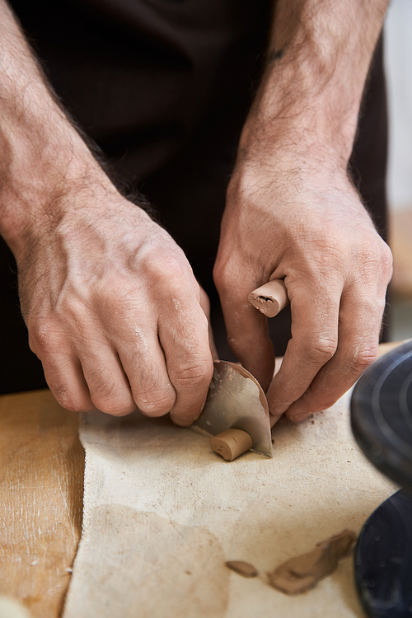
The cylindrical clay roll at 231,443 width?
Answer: About 0.019 meters.
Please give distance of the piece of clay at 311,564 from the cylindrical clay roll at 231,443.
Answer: About 0.095 meters.
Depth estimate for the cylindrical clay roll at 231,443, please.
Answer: About 0.392 meters.
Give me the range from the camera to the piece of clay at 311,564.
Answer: About 0.317 meters.
